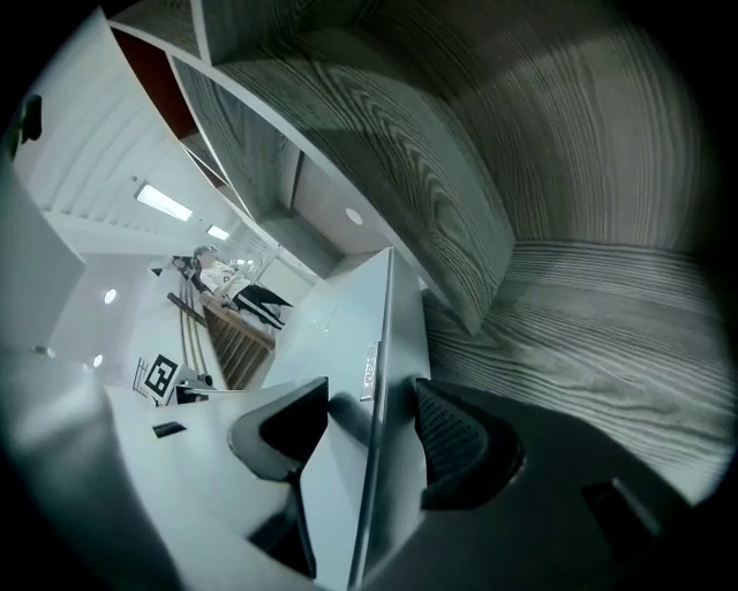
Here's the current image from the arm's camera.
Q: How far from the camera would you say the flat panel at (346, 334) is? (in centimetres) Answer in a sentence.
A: The flat panel at (346, 334) sits 13.1cm from the camera.
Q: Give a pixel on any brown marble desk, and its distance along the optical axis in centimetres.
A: I'd need a view that shows the brown marble desk, and this one doesn't.
